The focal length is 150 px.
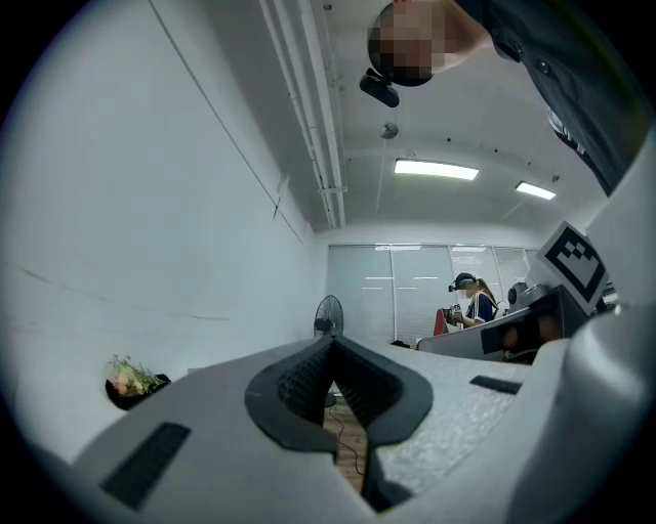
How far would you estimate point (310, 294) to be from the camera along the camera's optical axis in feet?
8.17

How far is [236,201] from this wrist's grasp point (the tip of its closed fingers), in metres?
1.14

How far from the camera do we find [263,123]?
1.10 metres

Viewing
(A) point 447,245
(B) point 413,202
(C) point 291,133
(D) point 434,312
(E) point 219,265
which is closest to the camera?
(E) point 219,265

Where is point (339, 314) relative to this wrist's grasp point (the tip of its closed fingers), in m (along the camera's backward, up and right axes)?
(-1.890, -0.658, 0.140)

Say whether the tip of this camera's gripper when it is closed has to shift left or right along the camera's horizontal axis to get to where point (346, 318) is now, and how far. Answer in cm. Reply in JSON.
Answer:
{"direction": "right", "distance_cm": 27.6}

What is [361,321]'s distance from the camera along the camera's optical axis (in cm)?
227.8

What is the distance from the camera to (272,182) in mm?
1389

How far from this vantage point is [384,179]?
2633 mm

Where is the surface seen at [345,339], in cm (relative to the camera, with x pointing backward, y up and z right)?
(-9.8, -5.3, 1.2)

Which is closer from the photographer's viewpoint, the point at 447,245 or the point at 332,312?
the point at 332,312

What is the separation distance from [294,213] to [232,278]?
130.3 cm

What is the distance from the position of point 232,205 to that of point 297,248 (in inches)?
48.76

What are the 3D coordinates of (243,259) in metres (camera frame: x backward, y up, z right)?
(-1.033, 0.015, -0.612)

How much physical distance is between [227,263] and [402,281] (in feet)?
7.87

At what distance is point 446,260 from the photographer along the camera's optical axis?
237.0cm

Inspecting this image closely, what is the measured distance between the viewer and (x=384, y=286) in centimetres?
240.5

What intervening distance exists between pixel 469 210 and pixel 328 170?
10.490ft

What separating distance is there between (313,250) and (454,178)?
3.22m

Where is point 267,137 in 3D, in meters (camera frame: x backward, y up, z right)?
(-1.196, 1.193, -0.591)

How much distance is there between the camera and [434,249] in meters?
2.47

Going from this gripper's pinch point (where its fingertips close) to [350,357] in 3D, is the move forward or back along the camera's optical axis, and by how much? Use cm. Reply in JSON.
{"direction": "back", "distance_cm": 2.5}

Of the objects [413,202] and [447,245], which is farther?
[413,202]

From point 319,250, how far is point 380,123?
90.37 inches

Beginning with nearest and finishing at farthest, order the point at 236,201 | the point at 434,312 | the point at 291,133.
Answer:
the point at 236,201
the point at 291,133
the point at 434,312

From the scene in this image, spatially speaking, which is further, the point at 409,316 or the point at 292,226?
the point at 409,316

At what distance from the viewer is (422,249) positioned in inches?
98.44
